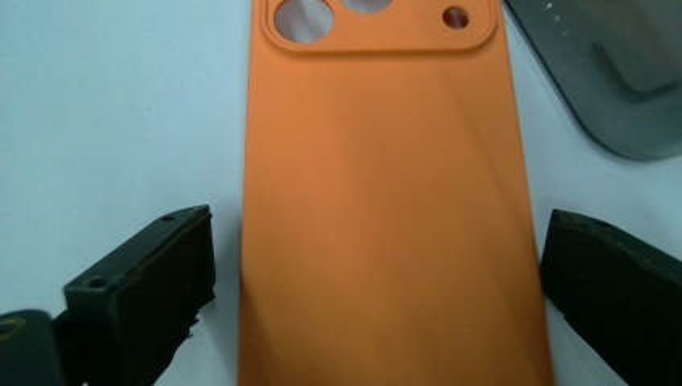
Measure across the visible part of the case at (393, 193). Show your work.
Actual size ≈ 7.3 cm
Opposite edges: (245, 193), (528, 193)
Apparent size = 528 − 245 = 283 px
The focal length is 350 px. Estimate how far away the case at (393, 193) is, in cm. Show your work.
Depth = focal length × actual size ÷ apparent size = 350 × 7.3 ÷ 283 = 9.0 cm
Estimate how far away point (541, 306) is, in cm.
8.0
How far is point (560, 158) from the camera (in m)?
0.104
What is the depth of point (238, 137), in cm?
10.5
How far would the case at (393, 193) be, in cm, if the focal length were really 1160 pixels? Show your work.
Depth = focal length × actual size ÷ apparent size = 1160 × 7.3 ÷ 283 = 29.9 cm
